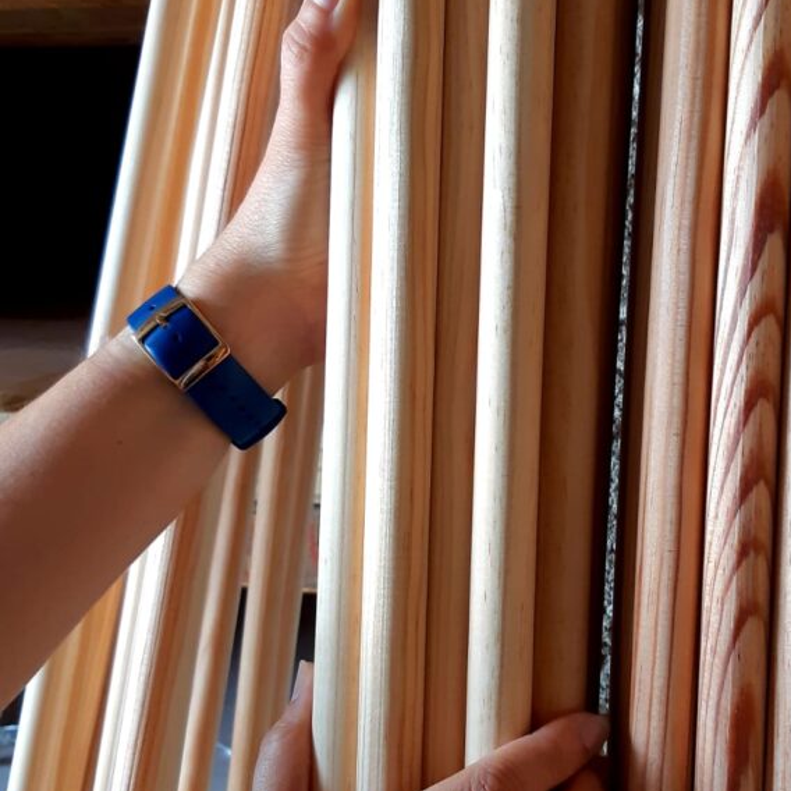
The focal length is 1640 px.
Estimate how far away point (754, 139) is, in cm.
39.5
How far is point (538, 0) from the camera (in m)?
0.405
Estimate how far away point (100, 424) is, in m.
0.512
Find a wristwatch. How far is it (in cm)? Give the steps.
Pixel: (204, 366)
Opposite edges: (144, 301), (265, 433)
Size in the image = √((265 - 144)² + (433 - 301)²) = 179 px
Real size ≈ 5.6 cm
Distance from the camera = focal length × real size / size in the image = 1640 × 5.6 / 179 = 51.3 cm
